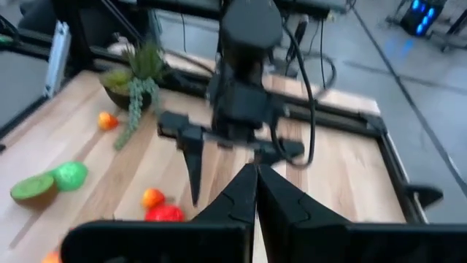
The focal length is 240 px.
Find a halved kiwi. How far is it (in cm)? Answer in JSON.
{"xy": [34, 192], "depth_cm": 31.3}
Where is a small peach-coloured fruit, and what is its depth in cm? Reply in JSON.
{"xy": [153, 198], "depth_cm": 35.4}
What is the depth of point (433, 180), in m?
1.88
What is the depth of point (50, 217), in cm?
33.0
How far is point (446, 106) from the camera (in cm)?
274.7
